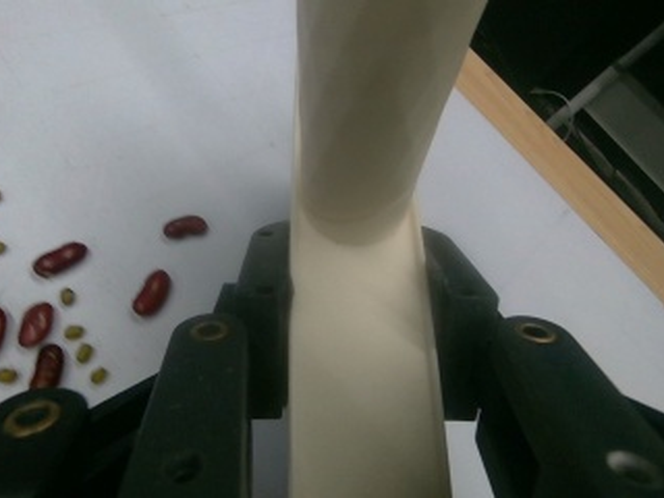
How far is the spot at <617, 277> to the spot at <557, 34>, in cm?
Around 144.0 cm.
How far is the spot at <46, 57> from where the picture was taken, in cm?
About 17.9 cm.
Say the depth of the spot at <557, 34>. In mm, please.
Close to 1422 mm.
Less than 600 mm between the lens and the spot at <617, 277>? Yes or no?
Yes
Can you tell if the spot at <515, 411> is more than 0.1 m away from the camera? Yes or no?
No
